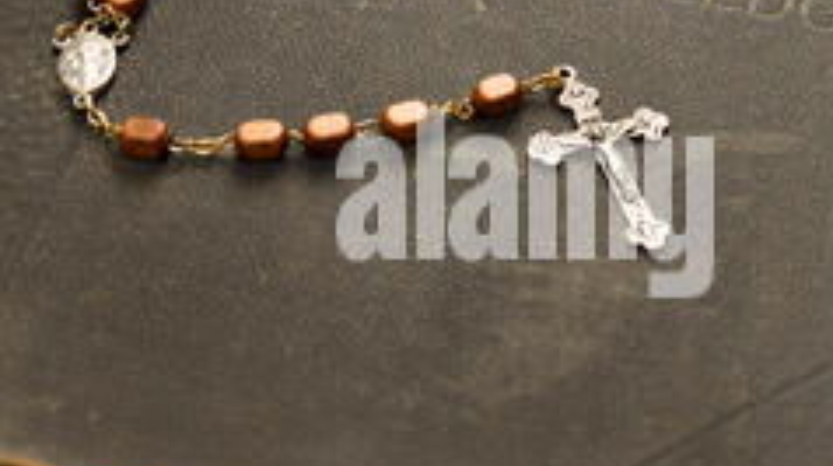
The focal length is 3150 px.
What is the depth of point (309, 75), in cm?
59.6
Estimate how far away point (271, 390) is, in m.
0.552
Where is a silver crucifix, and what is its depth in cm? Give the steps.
Pixel: (607, 152)
Edges: (561, 71), (663, 243)
Apparent span = sqrt((663 - 561)^2 + (243 - 71)^2) = 200 px
Physical span ≈ 3.7 cm
Distance from the camera = focal length * physical span / apparent span = 3150 * 3.7 / 200 = 58.3 cm
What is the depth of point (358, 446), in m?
0.545
